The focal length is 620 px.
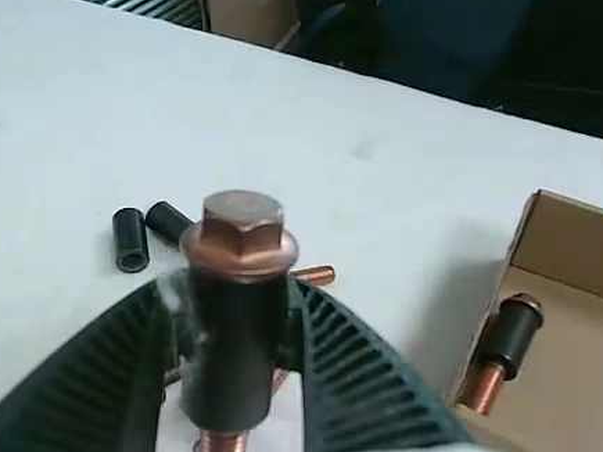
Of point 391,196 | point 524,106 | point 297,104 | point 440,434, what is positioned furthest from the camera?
point 524,106

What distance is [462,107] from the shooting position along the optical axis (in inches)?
19.24

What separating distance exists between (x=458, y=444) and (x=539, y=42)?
55.2 centimetres

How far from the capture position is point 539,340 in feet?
1.039

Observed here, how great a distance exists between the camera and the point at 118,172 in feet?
1.325

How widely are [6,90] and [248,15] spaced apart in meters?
0.908

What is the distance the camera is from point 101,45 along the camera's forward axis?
54.4 centimetres

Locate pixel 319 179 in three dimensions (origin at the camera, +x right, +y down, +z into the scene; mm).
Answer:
(12, -31, 410)

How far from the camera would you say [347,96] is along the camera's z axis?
495mm

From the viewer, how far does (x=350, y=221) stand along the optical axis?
0.380 meters

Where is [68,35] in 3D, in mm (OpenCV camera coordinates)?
(-215, -176, 556)

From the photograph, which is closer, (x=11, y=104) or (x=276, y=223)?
(x=276, y=223)

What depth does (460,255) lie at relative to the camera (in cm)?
36.4

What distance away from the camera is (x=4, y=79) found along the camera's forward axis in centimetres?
48.8

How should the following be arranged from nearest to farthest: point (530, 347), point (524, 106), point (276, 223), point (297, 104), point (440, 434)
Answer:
point (440, 434), point (276, 223), point (530, 347), point (297, 104), point (524, 106)

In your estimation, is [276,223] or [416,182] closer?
[276,223]

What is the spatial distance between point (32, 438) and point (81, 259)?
0.277 meters

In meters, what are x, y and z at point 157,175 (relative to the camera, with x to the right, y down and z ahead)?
(-0.094, -0.033, 0.403)

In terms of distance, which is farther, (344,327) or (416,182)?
(416,182)

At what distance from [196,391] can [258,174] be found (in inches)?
11.62

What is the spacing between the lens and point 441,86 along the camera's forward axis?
50.8 cm

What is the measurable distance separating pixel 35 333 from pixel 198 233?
8.82 inches

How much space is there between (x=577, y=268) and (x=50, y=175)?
0.314 meters
